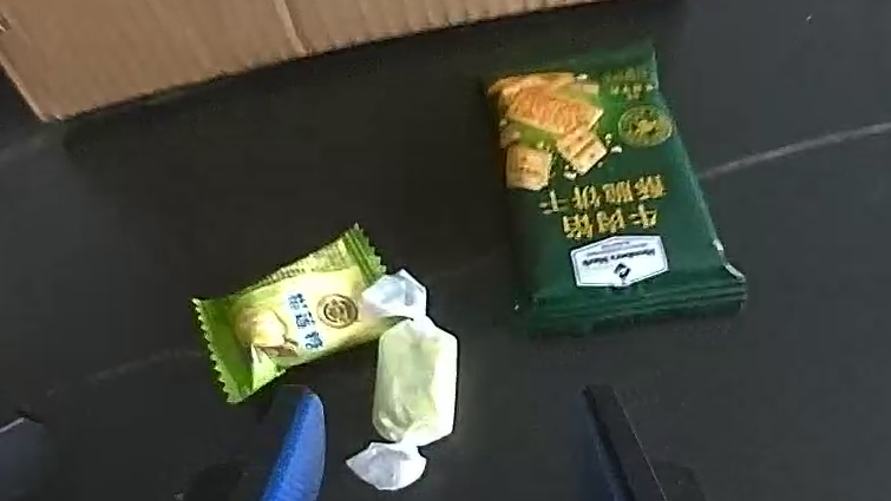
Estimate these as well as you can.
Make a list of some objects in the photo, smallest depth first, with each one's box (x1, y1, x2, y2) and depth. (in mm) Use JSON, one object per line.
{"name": "white wrapped candy", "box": [347, 272, 458, 490], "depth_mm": 151}
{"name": "dark green snack packet", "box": [487, 44, 746, 332], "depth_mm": 165}
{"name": "green candy packet", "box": [192, 226, 392, 403], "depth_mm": 167}

